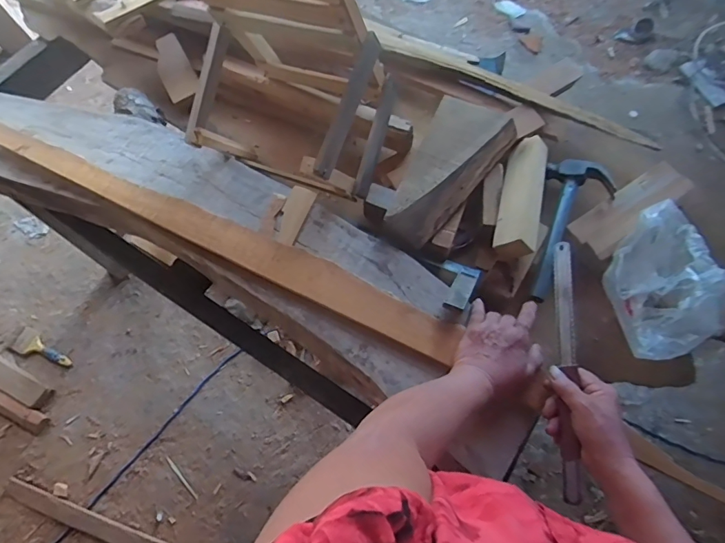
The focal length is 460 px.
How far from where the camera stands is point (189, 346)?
1385 mm

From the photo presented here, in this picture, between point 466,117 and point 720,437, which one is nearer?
point 466,117

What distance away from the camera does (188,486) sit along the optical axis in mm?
1246

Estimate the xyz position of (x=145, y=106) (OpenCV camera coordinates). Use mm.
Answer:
(-350, -265, 747)

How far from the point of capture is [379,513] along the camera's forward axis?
0.537 feet

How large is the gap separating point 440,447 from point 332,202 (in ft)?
1.500

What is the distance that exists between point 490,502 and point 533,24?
2148 mm

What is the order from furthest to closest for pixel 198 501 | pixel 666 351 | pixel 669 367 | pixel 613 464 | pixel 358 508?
pixel 198 501
pixel 669 367
pixel 666 351
pixel 613 464
pixel 358 508

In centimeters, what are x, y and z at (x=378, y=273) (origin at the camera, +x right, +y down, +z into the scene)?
(2.2, 0.2, 63.6)

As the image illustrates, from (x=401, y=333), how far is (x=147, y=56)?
2.269 ft

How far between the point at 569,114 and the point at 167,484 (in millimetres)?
1289

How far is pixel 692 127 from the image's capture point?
175.8cm

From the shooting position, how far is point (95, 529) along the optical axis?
1.205m

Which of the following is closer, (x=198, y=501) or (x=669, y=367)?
(x=669, y=367)

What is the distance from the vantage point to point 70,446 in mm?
1278

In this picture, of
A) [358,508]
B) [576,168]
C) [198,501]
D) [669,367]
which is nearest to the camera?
[358,508]

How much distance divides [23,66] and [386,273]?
33.45 inches

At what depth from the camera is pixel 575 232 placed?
2.337 ft

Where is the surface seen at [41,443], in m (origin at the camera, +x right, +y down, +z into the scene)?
(-0.883, 0.473, 1.278)

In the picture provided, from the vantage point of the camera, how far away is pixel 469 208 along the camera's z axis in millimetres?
718

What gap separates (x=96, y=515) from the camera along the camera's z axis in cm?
121.3

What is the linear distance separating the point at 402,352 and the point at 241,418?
2.873ft

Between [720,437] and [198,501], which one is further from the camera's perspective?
[720,437]
